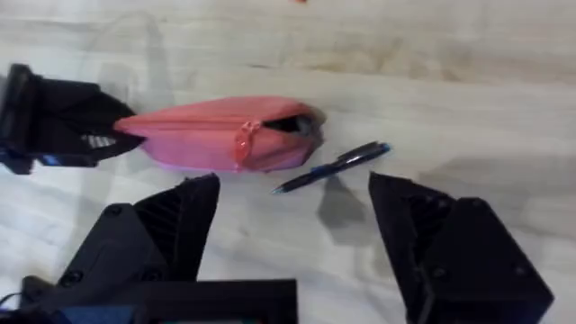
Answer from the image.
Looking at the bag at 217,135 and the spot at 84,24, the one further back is the spot at 84,24.
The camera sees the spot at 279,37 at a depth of 41 centimetres.
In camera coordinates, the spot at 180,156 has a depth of 38 centimetres.
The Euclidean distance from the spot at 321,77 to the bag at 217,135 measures 14 centimetres.
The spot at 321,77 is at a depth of 39 centimetres.
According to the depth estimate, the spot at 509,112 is 32 centimetres from the camera.
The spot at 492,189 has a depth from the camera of 32 centimetres.
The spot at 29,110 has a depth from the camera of 32 centimetres.
